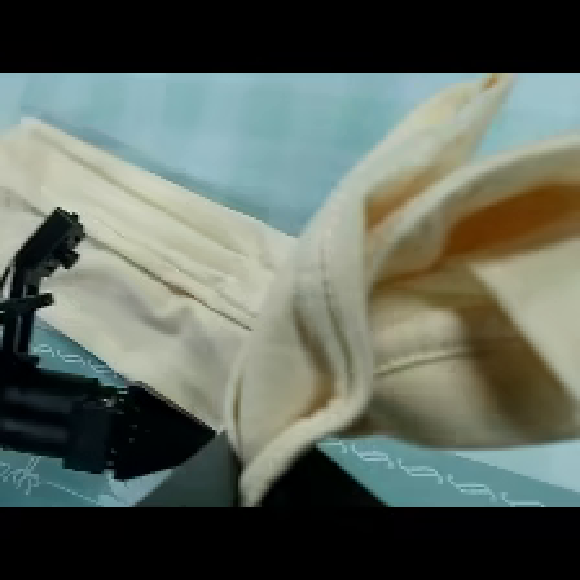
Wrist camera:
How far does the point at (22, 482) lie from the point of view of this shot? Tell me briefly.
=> Looking through the camera, the point at (22, 482) is about 21.6in away.
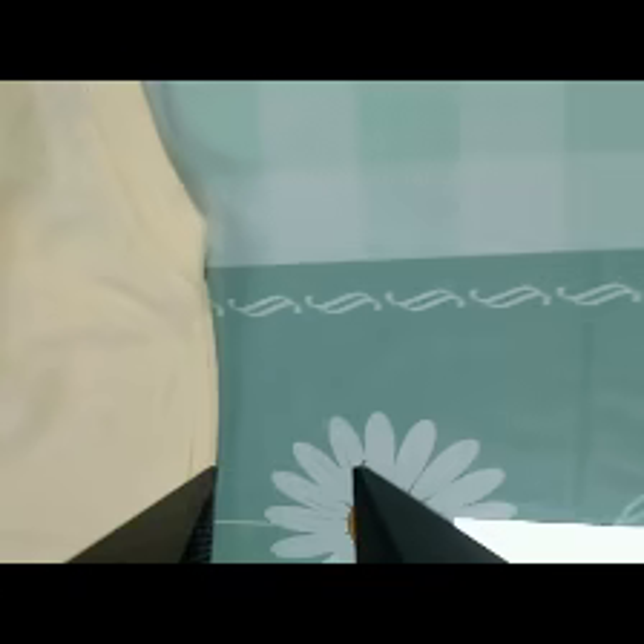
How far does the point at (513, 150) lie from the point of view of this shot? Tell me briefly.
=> Looking through the camera, the point at (513, 150) is about 11.1in away.
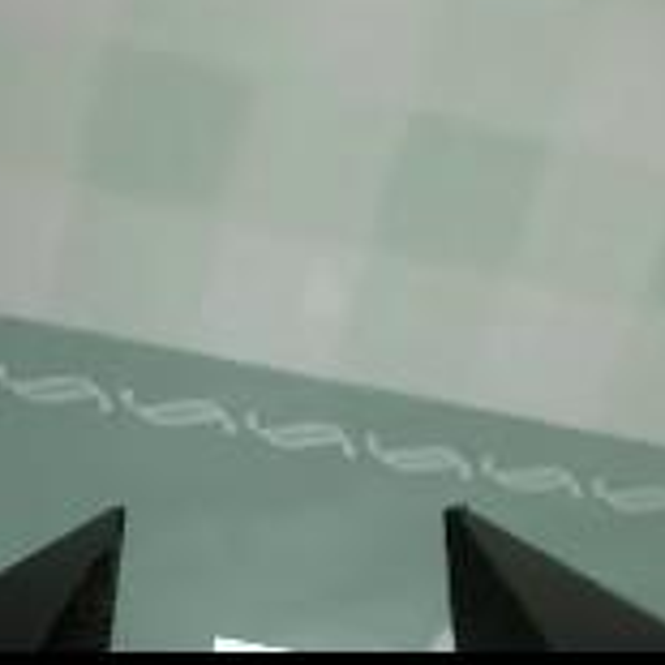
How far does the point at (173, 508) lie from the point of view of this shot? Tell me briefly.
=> Looking through the camera, the point at (173, 508) is about 11.5in away.
